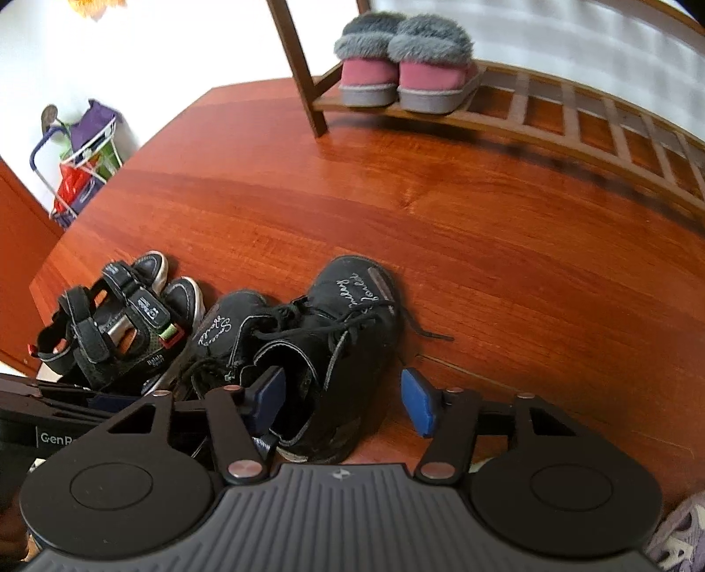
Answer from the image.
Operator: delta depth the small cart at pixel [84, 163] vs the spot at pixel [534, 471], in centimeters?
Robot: 102.8 cm
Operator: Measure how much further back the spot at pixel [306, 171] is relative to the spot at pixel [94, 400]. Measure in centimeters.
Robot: 22.2 cm
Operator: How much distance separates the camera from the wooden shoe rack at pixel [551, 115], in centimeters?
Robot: 37.6 cm
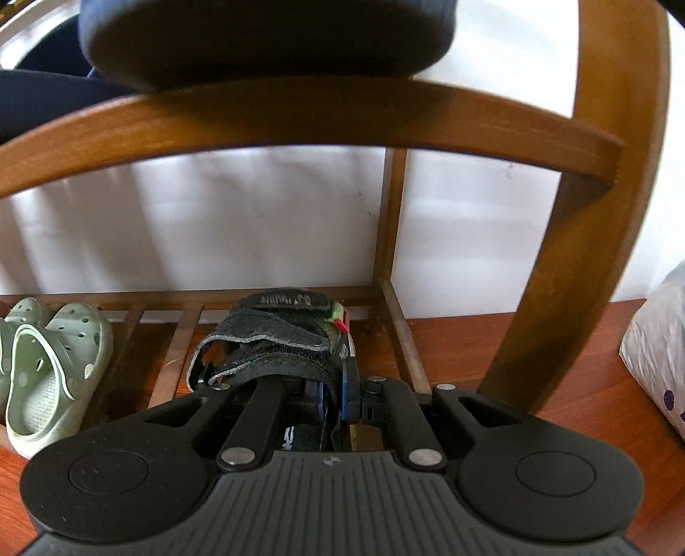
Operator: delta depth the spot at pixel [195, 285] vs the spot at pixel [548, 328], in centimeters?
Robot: 24.8 cm
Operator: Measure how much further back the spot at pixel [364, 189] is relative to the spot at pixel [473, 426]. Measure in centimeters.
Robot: 22.7 cm
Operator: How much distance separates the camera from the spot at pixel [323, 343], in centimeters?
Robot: 11.4 cm
